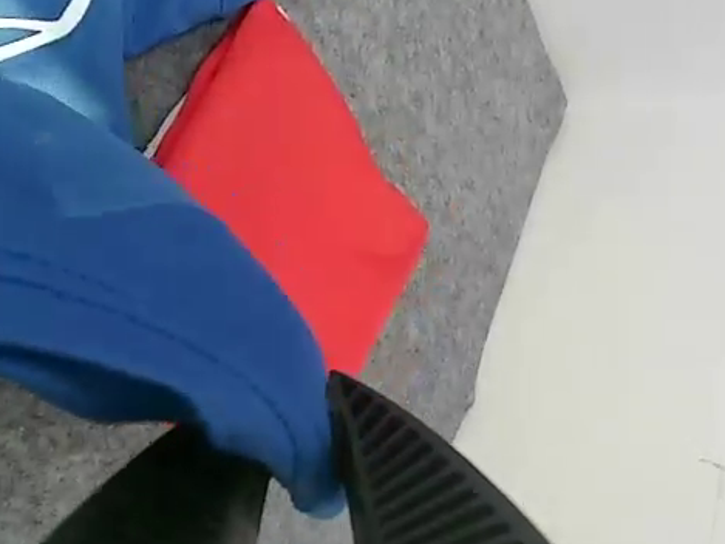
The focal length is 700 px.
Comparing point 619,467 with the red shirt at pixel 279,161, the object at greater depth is point 619,467.
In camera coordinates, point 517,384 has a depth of 55 centimeters.
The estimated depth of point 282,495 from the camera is 38 centimeters.
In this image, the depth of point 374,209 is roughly 33 centimeters.
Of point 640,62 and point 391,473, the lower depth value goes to point 391,473.
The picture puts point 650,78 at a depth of 61 centimeters.
